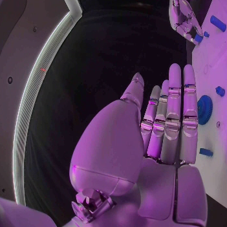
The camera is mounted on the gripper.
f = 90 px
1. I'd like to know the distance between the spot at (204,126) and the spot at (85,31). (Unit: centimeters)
approximately 130.8 cm
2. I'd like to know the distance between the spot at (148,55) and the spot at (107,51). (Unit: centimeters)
approximately 38.2 cm
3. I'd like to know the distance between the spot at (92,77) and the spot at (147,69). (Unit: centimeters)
approximately 46.6 cm
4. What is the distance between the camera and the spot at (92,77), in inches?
approximately 29.2 in
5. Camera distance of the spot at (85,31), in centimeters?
approximately 92.0 cm
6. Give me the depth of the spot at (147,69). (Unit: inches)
approximately 24.1 in
